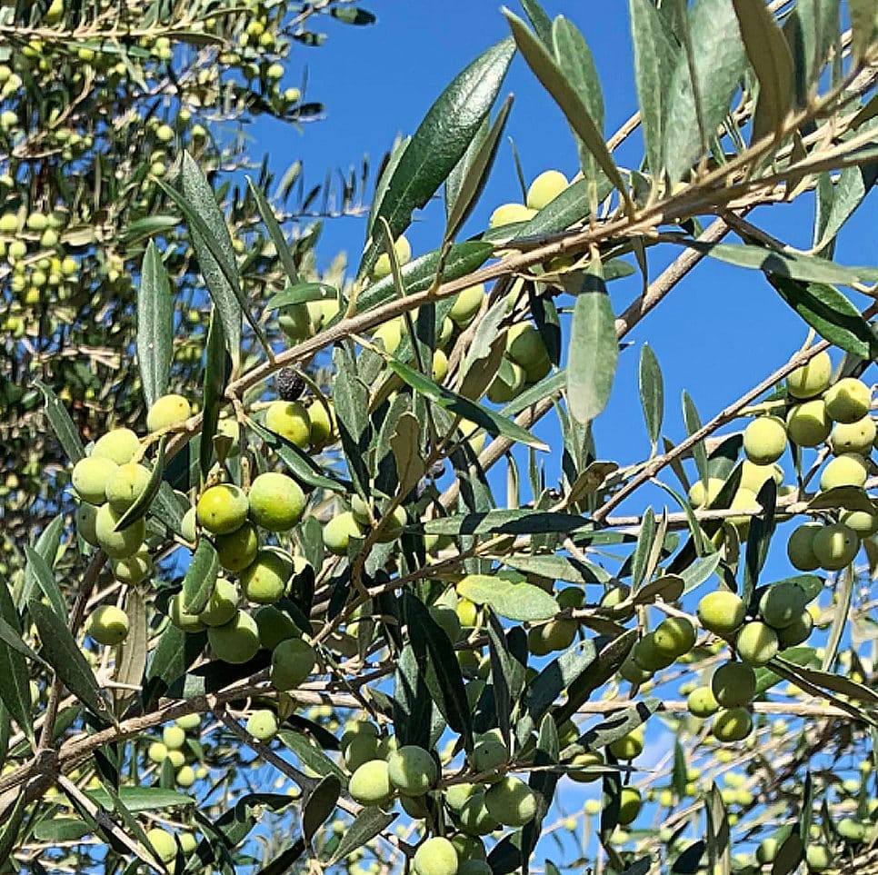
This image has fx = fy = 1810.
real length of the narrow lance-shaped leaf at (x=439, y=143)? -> 2.6 inches end to end.
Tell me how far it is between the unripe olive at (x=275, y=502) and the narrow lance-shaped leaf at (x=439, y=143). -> Roughly 3.7 inches in a straight line.
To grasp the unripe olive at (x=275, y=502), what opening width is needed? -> Best guess: 0.6 inches.
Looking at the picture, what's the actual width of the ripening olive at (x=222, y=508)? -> Just about 0.5 inches.
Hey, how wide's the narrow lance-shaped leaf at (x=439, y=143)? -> Somewhere near 0.5 inches.
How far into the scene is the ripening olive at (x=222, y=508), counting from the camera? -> It's roughly 16.3 inches from the lens.
